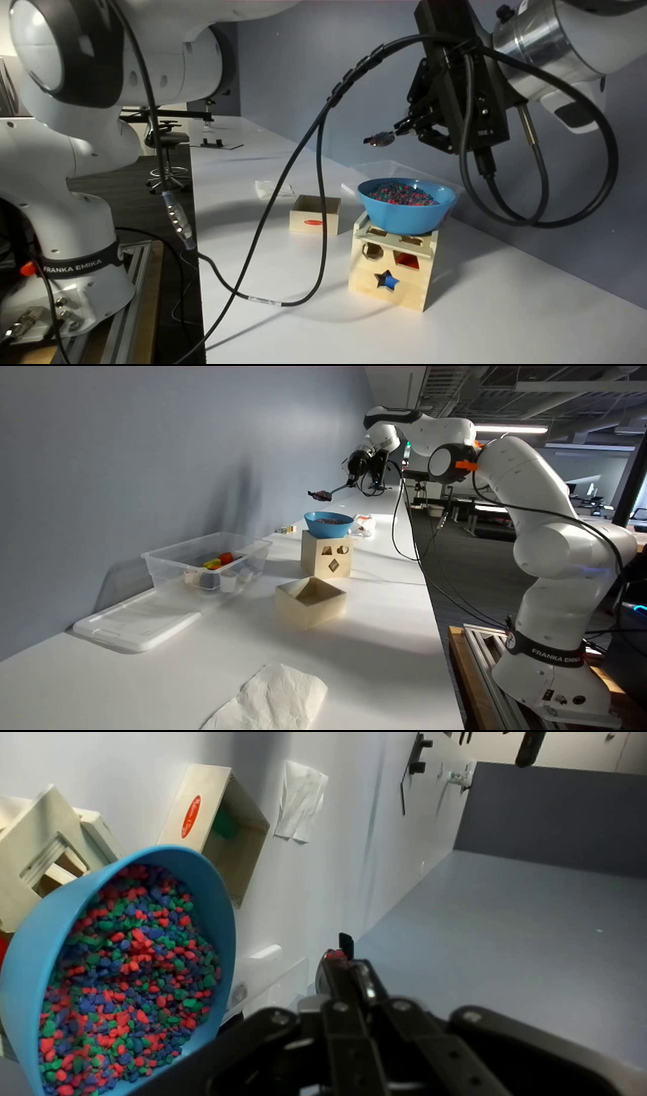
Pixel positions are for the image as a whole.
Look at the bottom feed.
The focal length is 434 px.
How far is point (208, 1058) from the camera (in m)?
0.10
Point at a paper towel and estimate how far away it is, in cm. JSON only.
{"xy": [301, 803], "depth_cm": 81.7}
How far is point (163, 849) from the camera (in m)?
0.23
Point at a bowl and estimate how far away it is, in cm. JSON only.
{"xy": [27, 956], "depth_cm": 19.6}
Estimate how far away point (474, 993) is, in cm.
126.2
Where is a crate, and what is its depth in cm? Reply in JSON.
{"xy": [209, 786], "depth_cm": 49.9}
